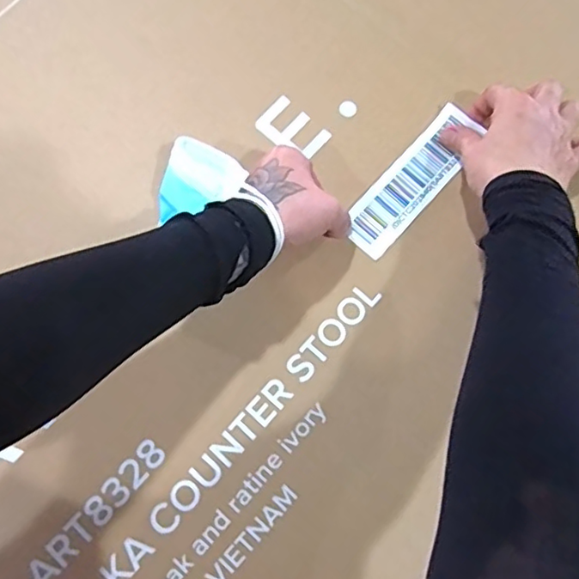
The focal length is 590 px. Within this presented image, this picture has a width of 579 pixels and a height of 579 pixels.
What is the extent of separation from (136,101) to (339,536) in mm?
390

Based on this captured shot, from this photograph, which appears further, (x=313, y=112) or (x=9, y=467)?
(x=313, y=112)

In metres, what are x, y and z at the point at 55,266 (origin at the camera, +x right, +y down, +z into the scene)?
(-0.132, -0.013, 0.330)

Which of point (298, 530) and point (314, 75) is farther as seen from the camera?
point (314, 75)

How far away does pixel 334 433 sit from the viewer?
0.449 metres

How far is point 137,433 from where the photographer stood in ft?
1.472

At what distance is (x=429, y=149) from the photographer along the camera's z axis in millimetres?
504

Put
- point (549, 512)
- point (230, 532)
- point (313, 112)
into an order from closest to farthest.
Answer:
1. point (549, 512)
2. point (230, 532)
3. point (313, 112)

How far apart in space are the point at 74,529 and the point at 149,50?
0.398m

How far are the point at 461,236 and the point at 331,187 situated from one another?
0.116m

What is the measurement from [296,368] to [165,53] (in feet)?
0.981

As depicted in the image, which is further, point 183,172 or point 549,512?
point 183,172

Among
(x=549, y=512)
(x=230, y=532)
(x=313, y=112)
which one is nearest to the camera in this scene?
(x=549, y=512)

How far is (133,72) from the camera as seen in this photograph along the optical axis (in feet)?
1.671

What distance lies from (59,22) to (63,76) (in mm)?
56

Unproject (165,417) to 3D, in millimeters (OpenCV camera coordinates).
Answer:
(-96, 99, 452)

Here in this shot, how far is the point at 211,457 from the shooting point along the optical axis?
0.445m

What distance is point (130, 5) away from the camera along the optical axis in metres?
0.521

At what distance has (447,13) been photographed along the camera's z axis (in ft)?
1.858

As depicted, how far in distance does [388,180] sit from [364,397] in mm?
183

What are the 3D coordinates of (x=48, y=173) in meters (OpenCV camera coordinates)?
(-0.203, -0.098, 0.494)

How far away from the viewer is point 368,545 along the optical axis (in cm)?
42.6

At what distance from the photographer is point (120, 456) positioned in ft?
1.462
